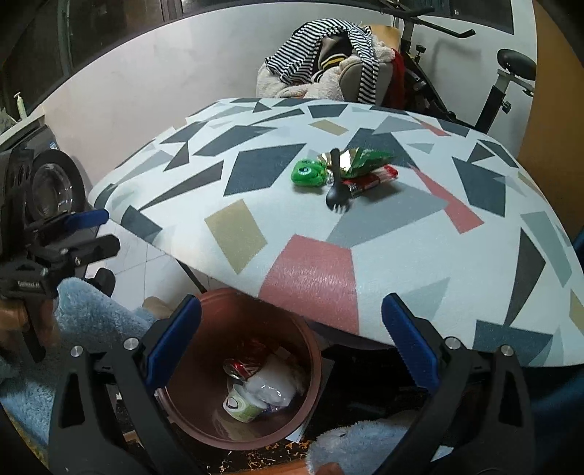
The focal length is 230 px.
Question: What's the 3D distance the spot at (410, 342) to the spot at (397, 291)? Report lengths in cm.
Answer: 9.1cm

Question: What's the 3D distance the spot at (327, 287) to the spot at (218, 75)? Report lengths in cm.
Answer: 126.0cm

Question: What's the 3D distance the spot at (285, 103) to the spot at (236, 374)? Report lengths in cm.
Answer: 69.8cm

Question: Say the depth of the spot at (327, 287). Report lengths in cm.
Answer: 17.3cm

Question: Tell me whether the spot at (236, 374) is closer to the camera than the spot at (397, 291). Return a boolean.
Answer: False

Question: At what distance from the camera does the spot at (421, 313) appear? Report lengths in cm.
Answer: 14.4cm

